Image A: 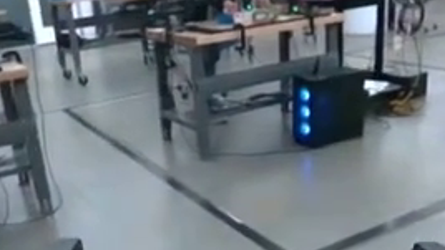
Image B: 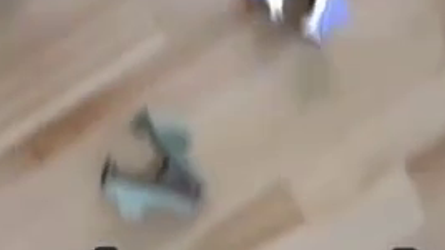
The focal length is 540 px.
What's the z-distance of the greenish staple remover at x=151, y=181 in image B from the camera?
approx. 26 centimeters

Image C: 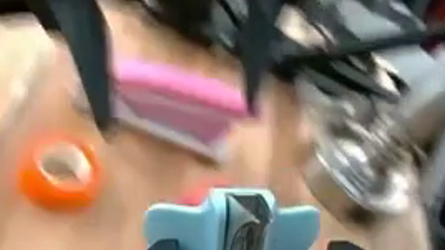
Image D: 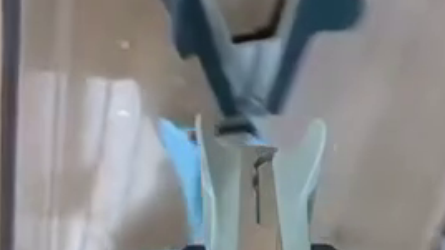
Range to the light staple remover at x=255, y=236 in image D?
approx. 10 centimeters

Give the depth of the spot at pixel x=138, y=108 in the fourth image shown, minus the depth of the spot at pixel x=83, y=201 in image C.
-27 centimeters

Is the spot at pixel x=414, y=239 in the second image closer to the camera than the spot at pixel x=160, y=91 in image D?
no

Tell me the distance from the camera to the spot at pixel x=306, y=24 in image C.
approx. 82 centimeters

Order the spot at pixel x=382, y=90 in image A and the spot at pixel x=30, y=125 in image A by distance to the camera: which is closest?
the spot at pixel x=30, y=125 in image A

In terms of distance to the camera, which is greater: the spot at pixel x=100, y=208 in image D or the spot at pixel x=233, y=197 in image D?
the spot at pixel x=100, y=208 in image D

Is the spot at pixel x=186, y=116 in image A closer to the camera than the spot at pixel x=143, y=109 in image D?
no

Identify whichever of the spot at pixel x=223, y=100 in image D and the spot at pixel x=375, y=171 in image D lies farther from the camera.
the spot at pixel x=375, y=171 in image D

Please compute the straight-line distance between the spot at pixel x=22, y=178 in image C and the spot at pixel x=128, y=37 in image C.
approx. 25 centimeters

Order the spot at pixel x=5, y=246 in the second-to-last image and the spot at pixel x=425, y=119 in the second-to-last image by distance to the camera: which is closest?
the spot at pixel x=5, y=246 in the second-to-last image

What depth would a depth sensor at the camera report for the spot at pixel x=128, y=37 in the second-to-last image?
approx. 62 centimeters

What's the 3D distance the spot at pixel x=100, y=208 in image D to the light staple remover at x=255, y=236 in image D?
approx. 9 centimeters

